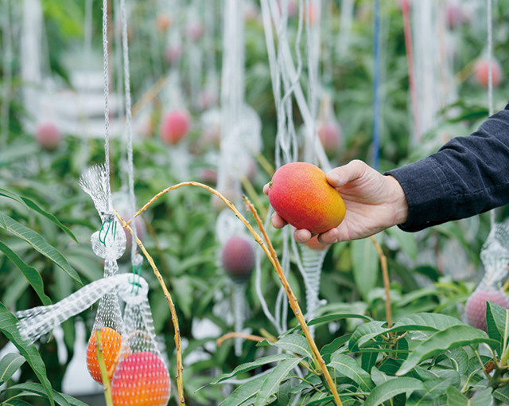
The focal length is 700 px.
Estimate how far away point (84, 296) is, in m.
1.045
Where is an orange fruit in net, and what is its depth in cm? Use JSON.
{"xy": [107, 352], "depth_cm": 107.3}
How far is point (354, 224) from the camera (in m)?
1.353
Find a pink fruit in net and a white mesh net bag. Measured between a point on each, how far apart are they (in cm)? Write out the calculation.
Pink fruit in net: at (238, 258), depth ≈ 174.7 cm
White mesh net bag: at (110, 253), depth ≈ 109.8 cm
Offset across the image ≈ 19.4 cm
Depth offset = 174.7 - 109.8 = 64.9 cm
Straight-line distance = √(offset across the image² + depth offset²) = √(19.4² + 64.9²) = 67.7 cm
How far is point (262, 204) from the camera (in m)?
2.024
